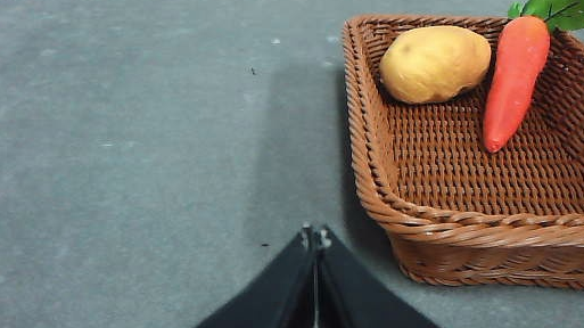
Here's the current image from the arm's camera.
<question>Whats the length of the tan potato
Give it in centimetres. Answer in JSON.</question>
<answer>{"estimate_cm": 8.7}</answer>
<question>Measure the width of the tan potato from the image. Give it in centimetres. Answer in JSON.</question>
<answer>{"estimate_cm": 6.1}</answer>
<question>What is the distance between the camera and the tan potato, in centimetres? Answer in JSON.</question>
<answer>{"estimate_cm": 40.3}</answer>
